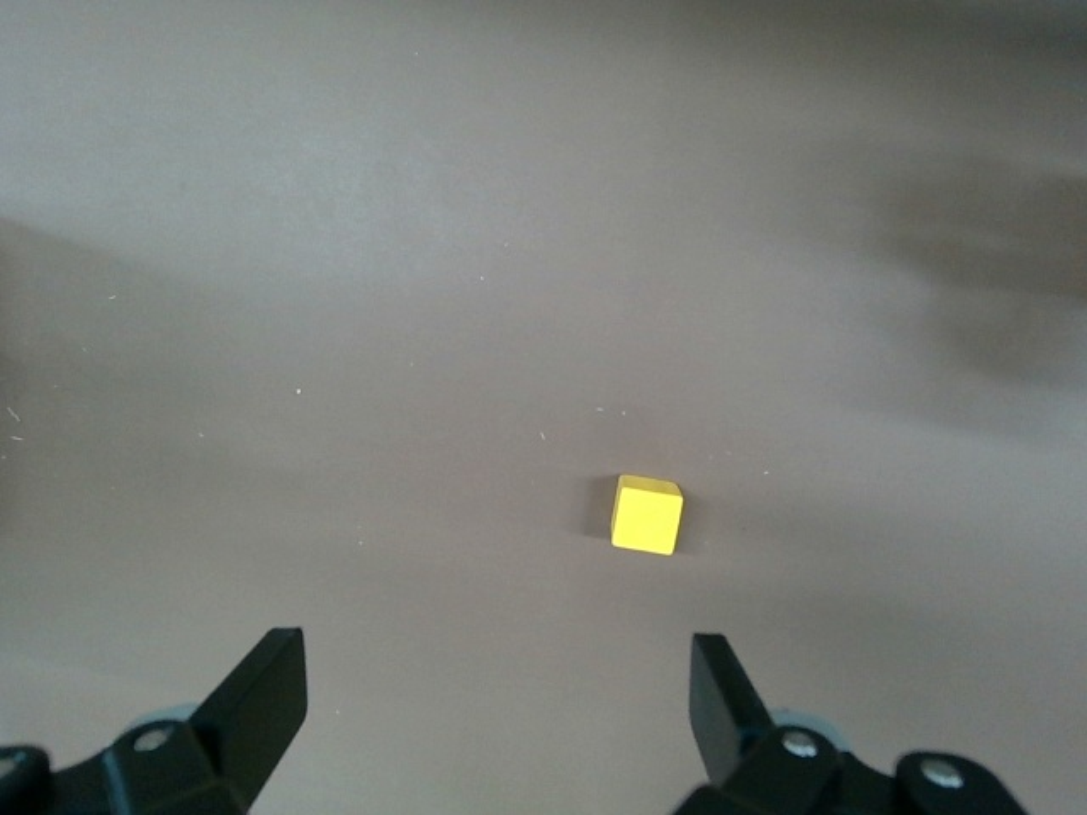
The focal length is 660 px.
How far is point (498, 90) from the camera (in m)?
0.532
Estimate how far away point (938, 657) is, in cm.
56.7
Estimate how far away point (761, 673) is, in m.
0.581
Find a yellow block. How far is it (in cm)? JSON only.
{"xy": [647, 515], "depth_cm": 52.1}
